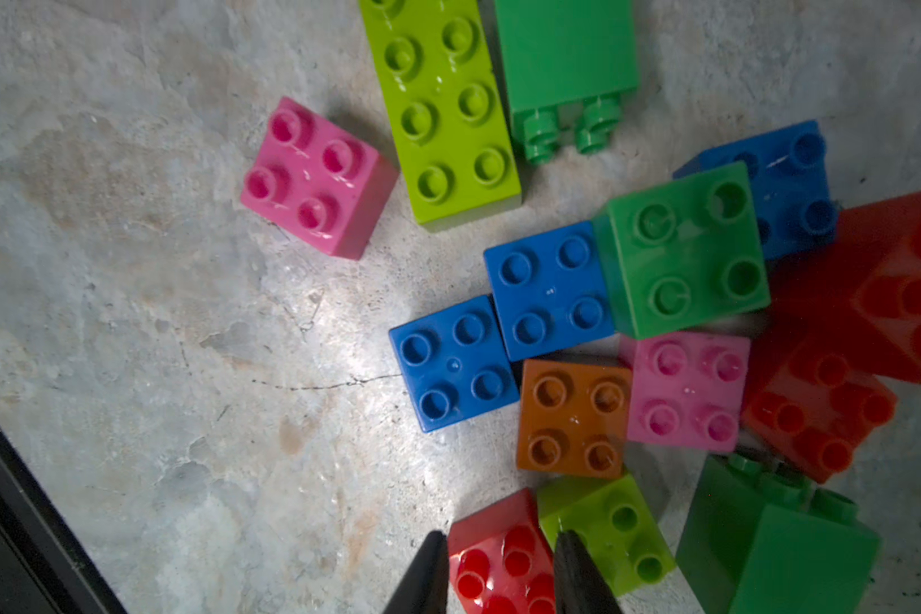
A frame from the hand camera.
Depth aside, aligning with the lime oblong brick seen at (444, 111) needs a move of 1 centimetre to the left and 9 centimetres up.
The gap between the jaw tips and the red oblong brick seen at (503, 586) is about 3 centimetres.
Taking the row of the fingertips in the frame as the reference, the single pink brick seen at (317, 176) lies above it.
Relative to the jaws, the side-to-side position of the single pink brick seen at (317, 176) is 5 centimetres to the left.
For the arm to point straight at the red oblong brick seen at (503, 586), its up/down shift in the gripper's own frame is 3 centimetres down.
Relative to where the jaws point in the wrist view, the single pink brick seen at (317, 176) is 8 centimetres up.
